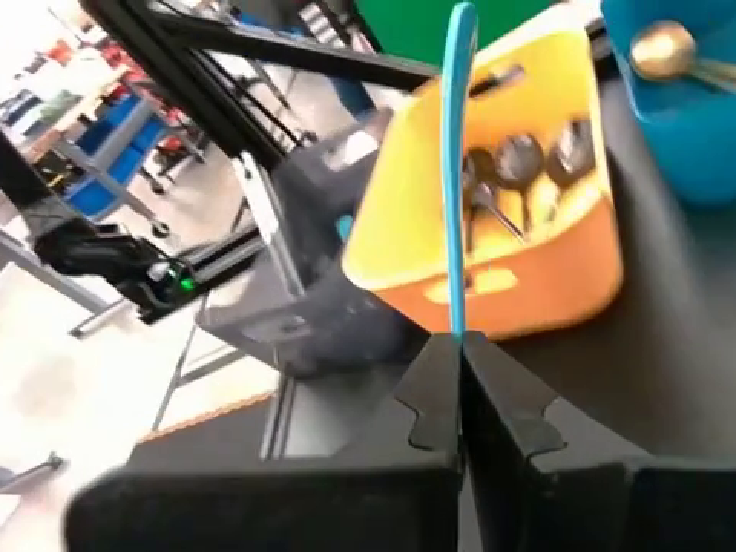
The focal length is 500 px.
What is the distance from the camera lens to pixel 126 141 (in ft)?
9.832

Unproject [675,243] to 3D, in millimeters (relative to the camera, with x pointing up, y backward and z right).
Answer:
(18, -255, 167)

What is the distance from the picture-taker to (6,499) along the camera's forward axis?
2615mm

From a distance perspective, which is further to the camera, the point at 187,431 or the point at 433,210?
the point at 187,431

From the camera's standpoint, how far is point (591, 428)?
6.2 cm

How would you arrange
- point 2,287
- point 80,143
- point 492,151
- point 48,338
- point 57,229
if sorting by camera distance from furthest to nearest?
point 2,287, point 48,338, point 80,143, point 57,229, point 492,151

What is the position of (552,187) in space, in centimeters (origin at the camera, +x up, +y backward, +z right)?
(6.1, -33.4, 12.8)

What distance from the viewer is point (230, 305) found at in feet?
1.243

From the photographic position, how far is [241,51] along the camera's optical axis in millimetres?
419

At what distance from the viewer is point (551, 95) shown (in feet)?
1.164

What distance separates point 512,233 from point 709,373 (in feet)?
0.508

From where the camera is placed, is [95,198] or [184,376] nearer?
[184,376]

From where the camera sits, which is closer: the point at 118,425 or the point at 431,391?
the point at 431,391

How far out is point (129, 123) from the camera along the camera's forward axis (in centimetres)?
302.4

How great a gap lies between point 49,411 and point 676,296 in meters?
3.455

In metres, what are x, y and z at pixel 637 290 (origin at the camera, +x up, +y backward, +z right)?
(-0.008, -0.252, 0.143)

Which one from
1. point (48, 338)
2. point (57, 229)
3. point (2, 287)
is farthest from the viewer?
point (2, 287)

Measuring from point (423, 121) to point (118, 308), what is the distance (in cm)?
352.2

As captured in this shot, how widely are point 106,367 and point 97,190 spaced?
100.2 centimetres

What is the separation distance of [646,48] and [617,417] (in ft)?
0.847

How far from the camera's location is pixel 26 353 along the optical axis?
3.730 m

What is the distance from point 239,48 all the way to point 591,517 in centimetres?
44.4

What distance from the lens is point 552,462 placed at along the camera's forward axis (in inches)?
2.22
